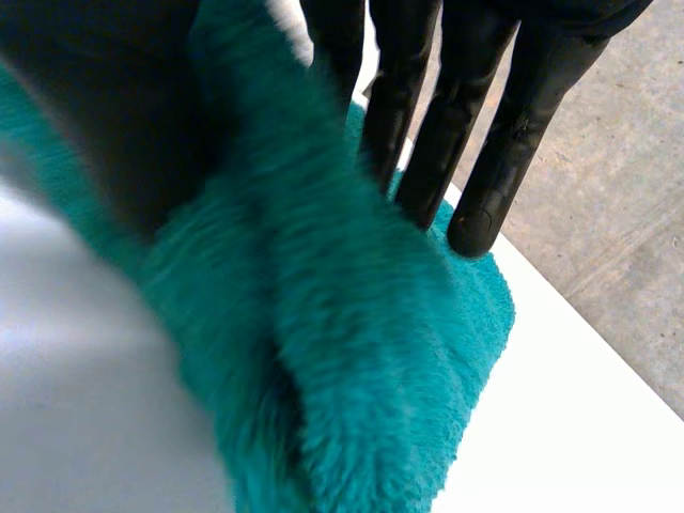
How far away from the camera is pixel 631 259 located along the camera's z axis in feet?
1.84

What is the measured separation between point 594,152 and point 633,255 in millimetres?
158

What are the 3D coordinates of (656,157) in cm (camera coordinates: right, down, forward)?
(42.4, -12.7, 55.6)

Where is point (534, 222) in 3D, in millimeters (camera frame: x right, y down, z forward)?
(304, -47, 648)

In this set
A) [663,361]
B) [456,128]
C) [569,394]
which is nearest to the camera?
[456,128]

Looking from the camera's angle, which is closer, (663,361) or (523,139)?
(523,139)

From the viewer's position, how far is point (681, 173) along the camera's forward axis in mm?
537

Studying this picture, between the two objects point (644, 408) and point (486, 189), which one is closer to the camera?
point (486, 189)

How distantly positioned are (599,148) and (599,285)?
198 millimetres

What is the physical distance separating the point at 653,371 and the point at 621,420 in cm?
28.0

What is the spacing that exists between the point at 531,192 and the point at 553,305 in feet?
0.72

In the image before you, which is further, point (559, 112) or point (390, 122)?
point (559, 112)

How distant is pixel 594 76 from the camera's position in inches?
24.28

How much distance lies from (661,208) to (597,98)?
0.606 feet

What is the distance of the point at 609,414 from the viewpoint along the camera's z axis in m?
0.31

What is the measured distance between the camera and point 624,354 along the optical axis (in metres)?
0.55

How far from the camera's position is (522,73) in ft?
0.35

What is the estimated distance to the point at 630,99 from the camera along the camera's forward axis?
58.4 cm

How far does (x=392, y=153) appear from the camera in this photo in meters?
0.14

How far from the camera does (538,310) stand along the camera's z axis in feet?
1.38

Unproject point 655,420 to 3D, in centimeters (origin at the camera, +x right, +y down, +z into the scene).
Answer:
(30.7, 16.2, 40.4)

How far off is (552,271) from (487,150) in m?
0.58

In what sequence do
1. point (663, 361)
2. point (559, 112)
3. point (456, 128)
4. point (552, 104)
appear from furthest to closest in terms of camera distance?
1. point (559, 112)
2. point (663, 361)
3. point (456, 128)
4. point (552, 104)
